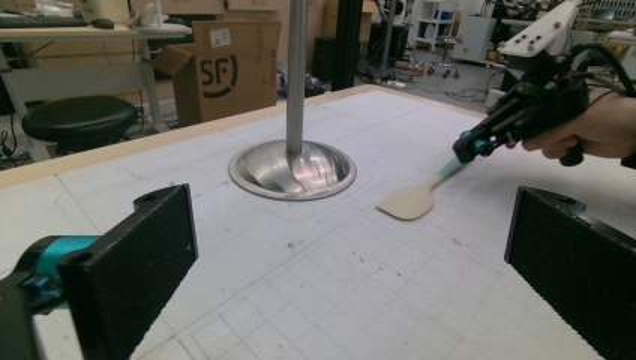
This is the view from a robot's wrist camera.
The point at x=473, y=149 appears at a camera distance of 14.3 inches.
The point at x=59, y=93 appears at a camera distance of 59.6 inches.
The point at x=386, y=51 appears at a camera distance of 137.3 inches.
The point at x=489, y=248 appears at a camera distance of 11.4 inches.
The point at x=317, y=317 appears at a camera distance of 8.4 inches.
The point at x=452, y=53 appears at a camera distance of 172.3 inches.
